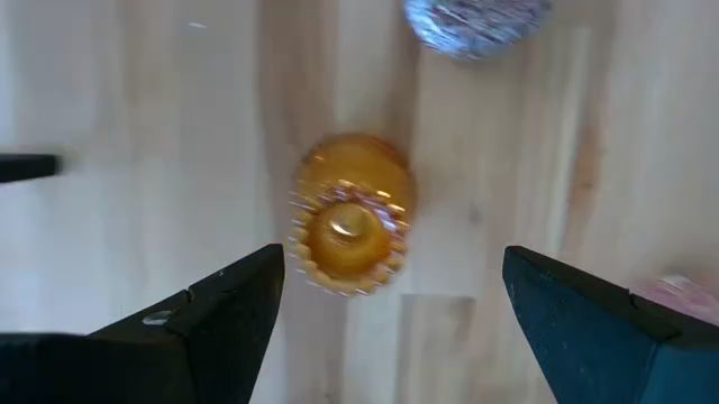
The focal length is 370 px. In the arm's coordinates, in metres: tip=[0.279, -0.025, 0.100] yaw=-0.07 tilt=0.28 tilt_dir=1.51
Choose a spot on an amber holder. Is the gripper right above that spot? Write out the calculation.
Amber holder: pixel (351, 229)
Going straight down, the gripper lands at: (392, 261)
Offset right in the image ~ -0.014 m
Offset up in the image ~ 0.011 m
Image right, in the arm's axes = (cos(yaw), sin(yaw)) = (cos(-0.07), sin(-0.07)) = (0.998, -0.070)
Image up, in the arm's axes = (-sin(yaw), cos(yaw)) = (0.070, 0.998)
Move = offset right * image right + offset up * image up = -0.014 * (0.998, -0.070) + 0.011 * (0.070, 0.998) = (-0.013, 0.012) m
Target = tip + move = (0.279, -0.025) + (-0.013, 0.012) = (0.266, -0.013) m
Length of the move = sqrt((-0.013)**2 + 0.012**2) = 0.018 m
Lined up (within 0.02 m)? 0.018 < 0.02, so yes
